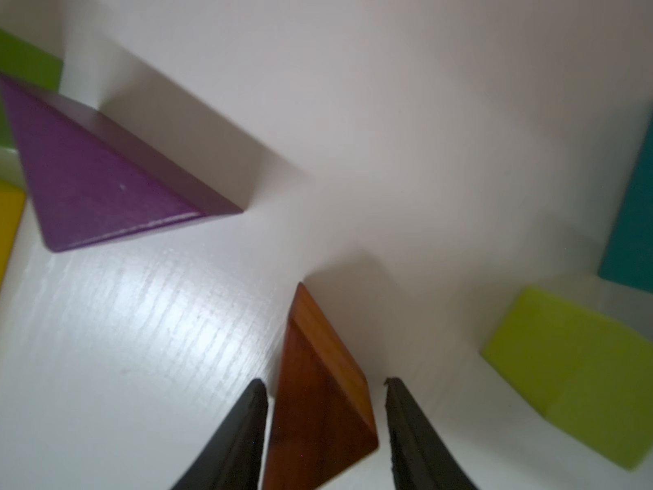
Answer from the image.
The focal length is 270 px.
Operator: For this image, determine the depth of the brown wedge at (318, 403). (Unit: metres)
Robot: 0.075 metres
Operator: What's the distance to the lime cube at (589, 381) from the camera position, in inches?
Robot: 3.0 inches
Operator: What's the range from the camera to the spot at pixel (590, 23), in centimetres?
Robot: 9.2 centimetres
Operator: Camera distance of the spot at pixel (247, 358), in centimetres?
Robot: 10.5 centimetres
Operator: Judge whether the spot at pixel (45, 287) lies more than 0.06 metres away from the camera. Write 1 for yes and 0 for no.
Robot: 1
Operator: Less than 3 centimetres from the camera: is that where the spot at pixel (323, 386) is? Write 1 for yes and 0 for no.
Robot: 0
